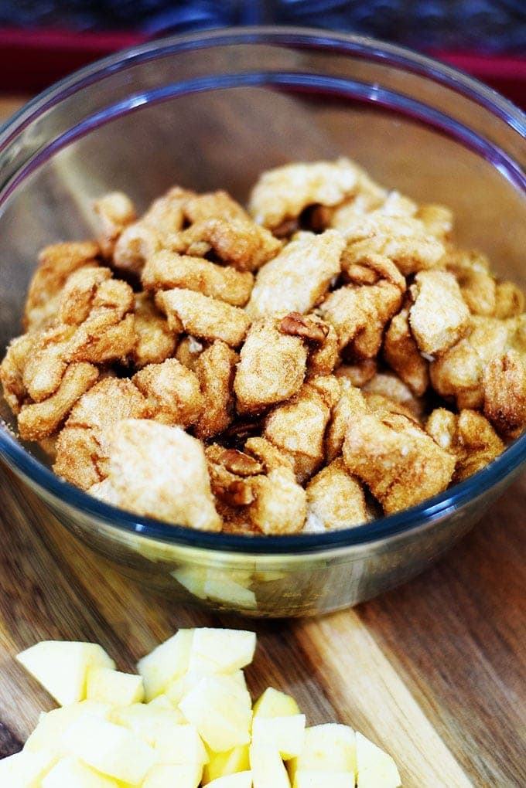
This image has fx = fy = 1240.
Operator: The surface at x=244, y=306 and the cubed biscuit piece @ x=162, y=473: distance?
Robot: 0.086 m or so.
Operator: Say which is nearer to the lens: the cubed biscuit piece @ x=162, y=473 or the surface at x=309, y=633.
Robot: The closer one is the cubed biscuit piece @ x=162, y=473.
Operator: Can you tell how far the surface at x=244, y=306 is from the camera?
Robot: 0.417 m.
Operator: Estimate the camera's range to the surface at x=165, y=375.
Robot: The camera is 0.387 m from the surface at x=165, y=375.
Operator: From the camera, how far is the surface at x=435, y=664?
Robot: About 0.404 m from the camera.
